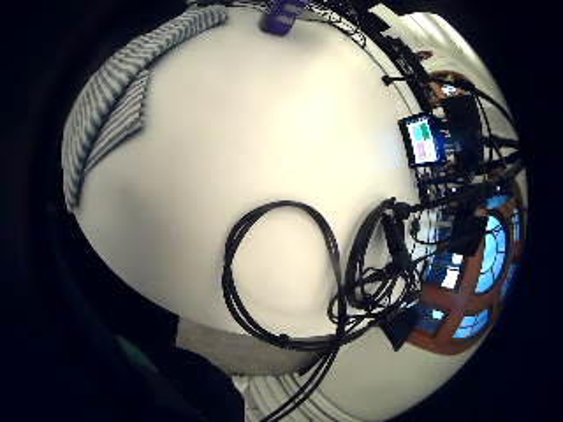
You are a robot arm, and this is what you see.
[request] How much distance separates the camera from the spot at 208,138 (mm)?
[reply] 96
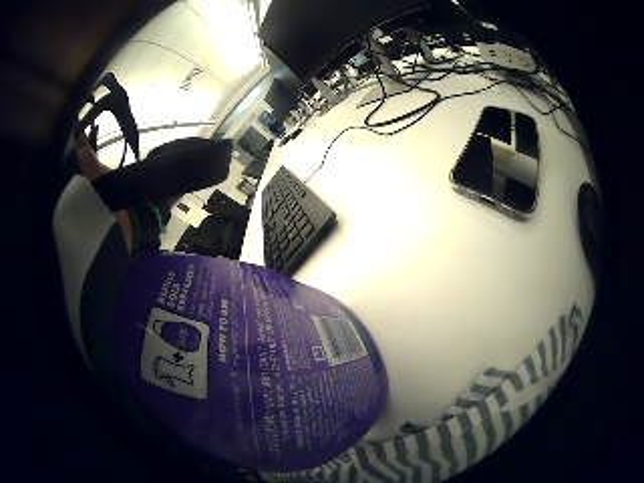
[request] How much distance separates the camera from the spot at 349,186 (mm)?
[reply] 181
